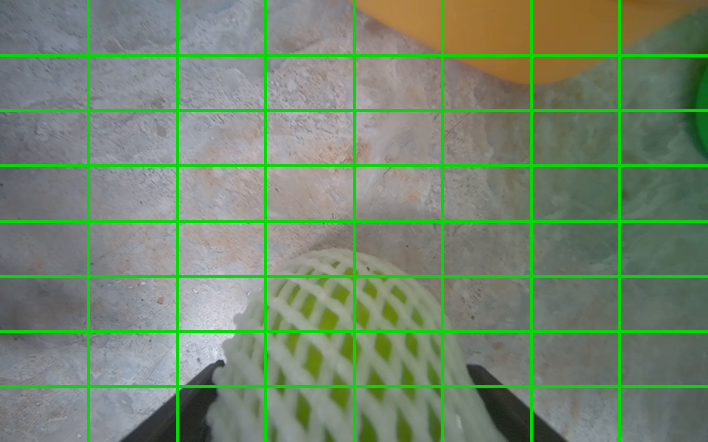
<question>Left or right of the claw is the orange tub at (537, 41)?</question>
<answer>right</answer>
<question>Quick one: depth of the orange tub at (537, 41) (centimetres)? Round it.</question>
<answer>9</answer>
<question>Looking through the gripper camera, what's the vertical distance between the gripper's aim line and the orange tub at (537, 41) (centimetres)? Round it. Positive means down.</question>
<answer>-11</answer>
